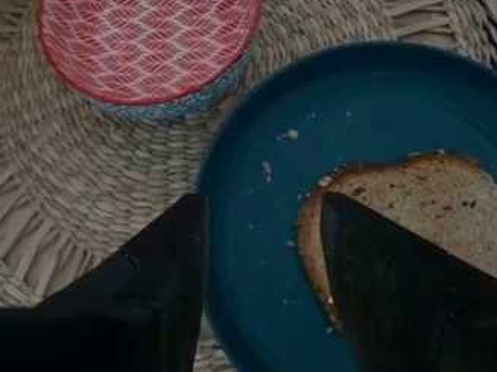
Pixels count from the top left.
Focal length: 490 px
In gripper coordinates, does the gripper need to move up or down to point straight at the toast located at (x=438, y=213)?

You'd move down.

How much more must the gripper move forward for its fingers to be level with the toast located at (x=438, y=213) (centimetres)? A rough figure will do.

13 cm forward.

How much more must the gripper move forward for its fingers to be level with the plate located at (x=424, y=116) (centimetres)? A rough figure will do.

16 cm forward.

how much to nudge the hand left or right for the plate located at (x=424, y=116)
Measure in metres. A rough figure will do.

Just about 0.10 m right.

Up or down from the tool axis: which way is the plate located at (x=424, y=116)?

Go down.

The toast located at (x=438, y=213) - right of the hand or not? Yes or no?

Yes.

